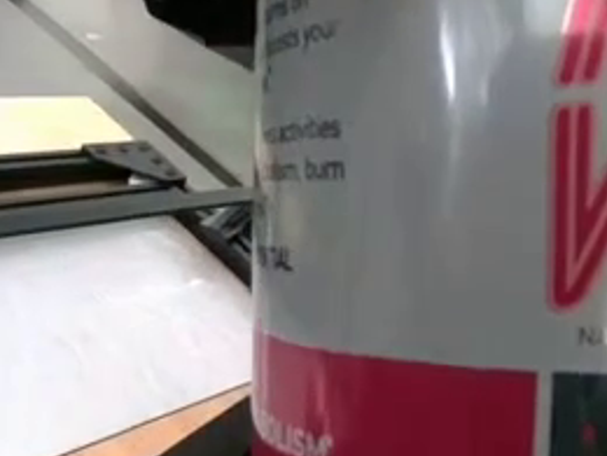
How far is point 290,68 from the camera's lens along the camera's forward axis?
73mm

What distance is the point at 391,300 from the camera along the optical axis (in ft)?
0.207

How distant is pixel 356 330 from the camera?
0.065m

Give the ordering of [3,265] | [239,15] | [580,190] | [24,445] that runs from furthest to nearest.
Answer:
1. [3,265]
2. [24,445]
3. [239,15]
4. [580,190]

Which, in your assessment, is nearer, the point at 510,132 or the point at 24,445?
the point at 510,132

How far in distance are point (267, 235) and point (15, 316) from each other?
18.17 inches

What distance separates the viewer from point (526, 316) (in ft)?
0.193

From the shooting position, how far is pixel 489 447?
59mm

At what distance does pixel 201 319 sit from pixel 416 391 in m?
0.503

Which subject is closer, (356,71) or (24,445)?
(356,71)

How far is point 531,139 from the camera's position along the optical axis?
5.9 centimetres

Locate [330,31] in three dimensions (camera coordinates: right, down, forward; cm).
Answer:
(0.3, -1.7, 6.9)

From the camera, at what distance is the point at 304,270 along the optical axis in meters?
0.070

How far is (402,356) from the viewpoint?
62mm

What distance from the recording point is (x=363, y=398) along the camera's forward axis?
0.211 ft

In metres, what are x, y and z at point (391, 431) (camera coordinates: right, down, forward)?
(0.008, 0.017, 0.063)

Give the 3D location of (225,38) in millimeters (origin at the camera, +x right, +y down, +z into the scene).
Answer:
(-16, -40, 170)

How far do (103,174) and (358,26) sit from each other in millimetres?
608

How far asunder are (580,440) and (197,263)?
1.848 feet

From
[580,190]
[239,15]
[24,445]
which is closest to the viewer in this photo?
[580,190]
